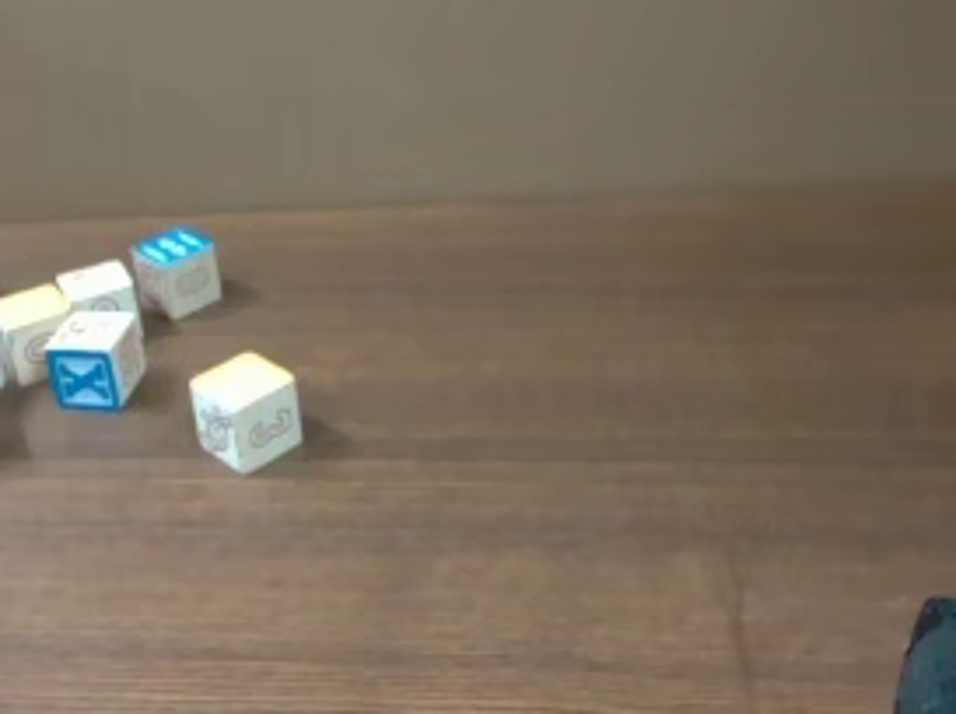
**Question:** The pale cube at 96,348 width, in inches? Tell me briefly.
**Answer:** Just about 1.6 inches.

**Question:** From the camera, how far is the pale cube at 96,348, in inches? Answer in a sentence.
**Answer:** It's 18.0 inches away.

